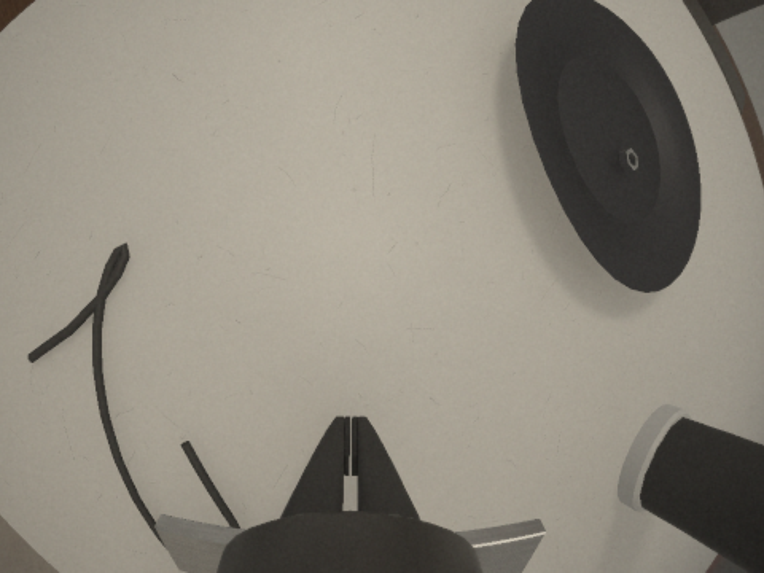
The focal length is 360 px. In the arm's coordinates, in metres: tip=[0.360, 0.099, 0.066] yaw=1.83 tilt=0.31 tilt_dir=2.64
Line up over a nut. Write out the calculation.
Nut: pixel (631, 158)
Where the gripper would land: (349, 424)
Error right in the picture: about 0.175 m
Error up in the picture: about 0.140 m
Picture right, in the arm's axes = (cos(yaw), sin(yaw)) = (cos(1.83), sin(1.83)) = (-0.256, 0.967)
Picture up, in the arm's axes = (-sin(yaw), cos(yaw)) = (-0.967, -0.256)
Move = error right * picture right + error up * picture up = 0.175 * (-0.256, 0.967) + 0.140 * (-0.967, -0.256) = (-0.180, 0.133) m
Goal = tip + move = (0.360, 0.099) + (-0.180, 0.133) = (0.180, 0.232) m
Length of the move = sqrt((-0.180)^2 + 0.133^2) = 0.224 m
Lined up to begin with (within 0.02 m)? 0.224 >= 0.02, so no
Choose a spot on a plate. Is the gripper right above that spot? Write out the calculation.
Plate: pixel (597, 118)
Where the gripper would land: (349, 424)
Error right in the picture: about 0.147 m
Error up in the picture: about 0.160 m
Picture right, in the arm's axes = (cos(yaw), sin(yaw)) = (cos(1.83), sin(1.83)) = (-0.256, 0.967)
Picture up, in the arm's axes = (-sin(yaw), cos(yaw)) = (-0.967, -0.256)
Move = error right * picture right + error up * picture up = 0.147 * (-0.256, 0.967) + 0.160 * (-0.967, -0.256) = (-0.192, 0.101) m
Goal = tip + move = (0.360, 0.099) + (-0.192, 0.101) = (0.168, 0.200) m
Length of the move = sqrt((-0.192)^2 + 0.101^2) = 0.217 m
Lined up (within 0.02 m)? 0.217 >= 0.02, so no
